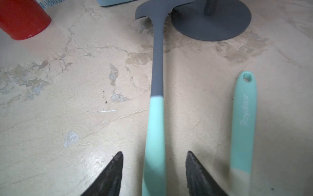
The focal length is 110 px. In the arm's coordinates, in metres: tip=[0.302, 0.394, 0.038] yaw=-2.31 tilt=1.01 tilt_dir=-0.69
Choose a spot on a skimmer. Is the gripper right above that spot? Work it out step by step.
Skimmer: pixel (156, 67)
Going straight down, the gripper lands at: (155, 160)
Offset right in the image: about 0.002 m
Offset up in the image: about 0.090 m
Image right, in the arm's axes = (cos(yaw), sin(yaw)) = (cos(-2.31), sin(-2.31)) = (-0.674, -0.739)
Image up, in the arm's axes = (-sin(yaw), cos(yaw)) = (0.739, -0.674)
Move = offset right * image right + offset up * image up = 0.002 * (-0.674, -0.739) + 0.090 * (0.739, -0.674) = (0.065, -0.062) m
Target = tip + move = (0.302, 0.394) + (0.065, -0.062) = (0.367, 0.332) m
Length of the move = sqrt(0.065^2 + (-0.062)^2) = 0.090 m
Lined up (within 0.02 m)? 0.090 >= 0.02, so no
